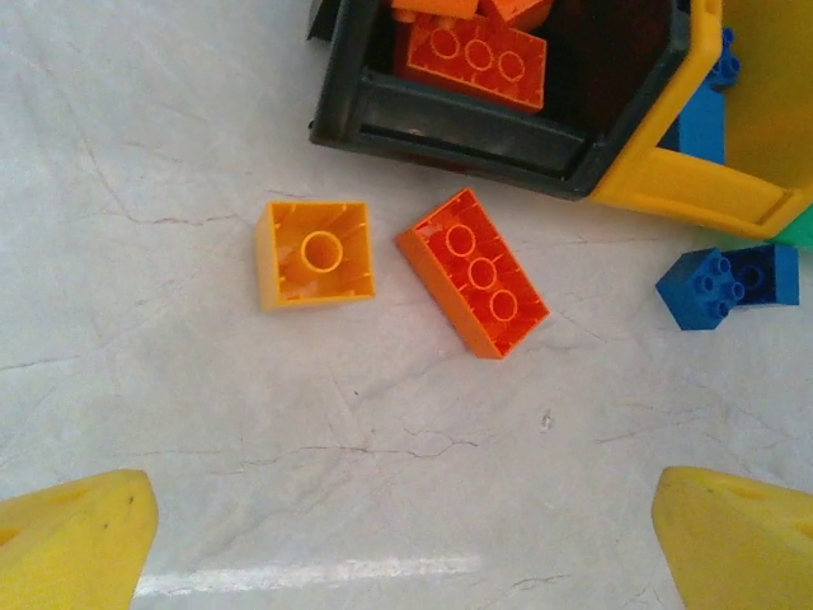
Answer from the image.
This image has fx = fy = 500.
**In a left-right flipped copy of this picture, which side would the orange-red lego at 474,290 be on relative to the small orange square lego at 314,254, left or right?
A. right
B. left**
B

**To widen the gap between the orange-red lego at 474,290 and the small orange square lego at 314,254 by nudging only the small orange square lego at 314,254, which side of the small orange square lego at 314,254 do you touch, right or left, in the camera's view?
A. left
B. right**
B

